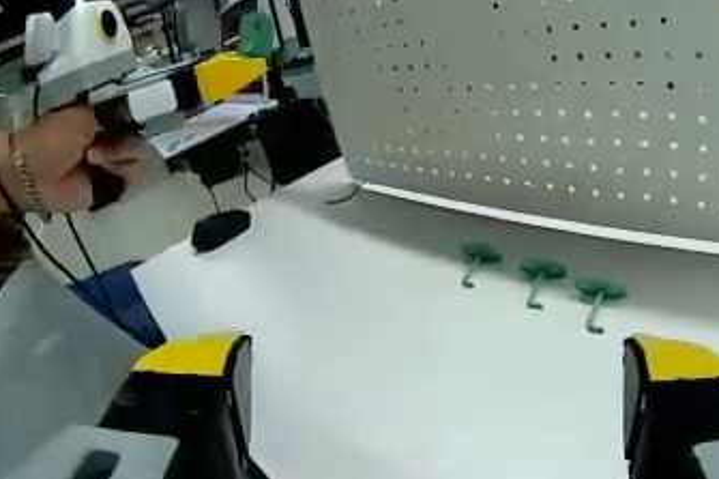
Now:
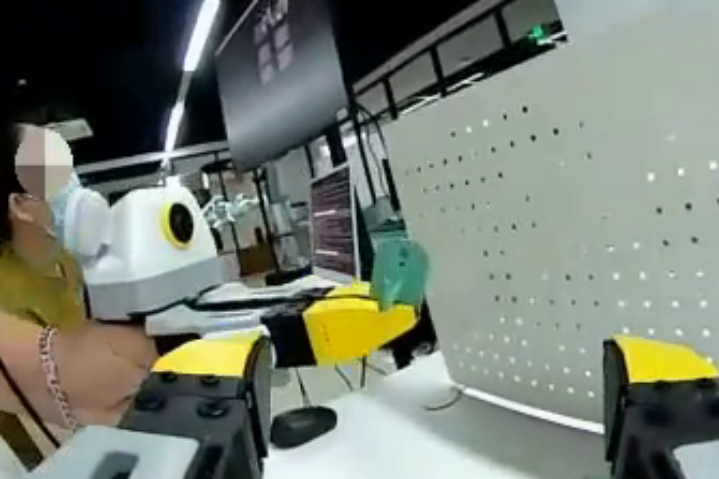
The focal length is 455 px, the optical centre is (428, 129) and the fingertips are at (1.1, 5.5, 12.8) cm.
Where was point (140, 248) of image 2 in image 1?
[82, 45]
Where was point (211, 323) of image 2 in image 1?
[135, 89]
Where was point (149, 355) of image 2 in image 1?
[91, 128]
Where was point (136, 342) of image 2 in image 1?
[83, 115]
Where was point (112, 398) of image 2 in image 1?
[66, 166]
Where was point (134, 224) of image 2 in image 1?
[76, 28]
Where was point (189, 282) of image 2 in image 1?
[116, 67]
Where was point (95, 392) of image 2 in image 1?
[52, 164]
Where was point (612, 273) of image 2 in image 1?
[507, 84]
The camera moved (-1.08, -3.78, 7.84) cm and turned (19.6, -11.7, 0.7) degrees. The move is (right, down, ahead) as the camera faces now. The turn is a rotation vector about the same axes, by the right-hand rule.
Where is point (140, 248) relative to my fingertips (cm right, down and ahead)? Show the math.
In image 1: (82, 45)
Lens distortion: too large to triangulate
Depth by eye ≈ 18.9 cm
Right of the camera ≈ -14.4 cm
Down from the camera ≈ 5.9 cm
From the fingertips = (right, down, depth) − fingertips = (-14.4, 5.9, 18.9) − (1.1, 5.5, 12.8) = (-15.5, 0.4, 6.1) cm
Would closing now pinch that exact spot? no
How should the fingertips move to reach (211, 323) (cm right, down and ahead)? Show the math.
In image 1: (135, 89)
Lens distortion: too large to triangulate
Depth by eye ≈ 17.8 cm
Right of the camera ≈ -10.0 cm
Down from the camera ≈ 8.9 cm
From the fingertips = (right, down, depth) − fingertips = (-10.0, 8.9, 17.8) − (1.1, 5.5, 12.8) = (-11.1, 3.4, 5.0) cm
Would closing now pinch that exact spot? no
